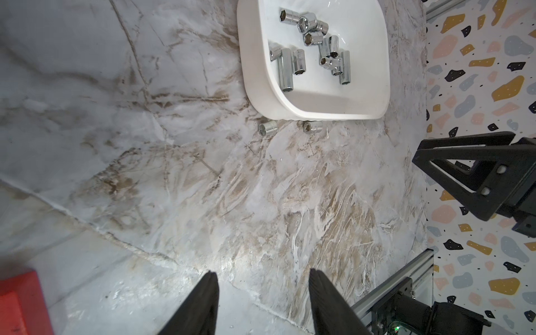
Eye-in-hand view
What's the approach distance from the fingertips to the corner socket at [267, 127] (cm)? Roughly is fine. Approximately 16 centimetres.
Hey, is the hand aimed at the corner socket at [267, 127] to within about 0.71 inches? No.
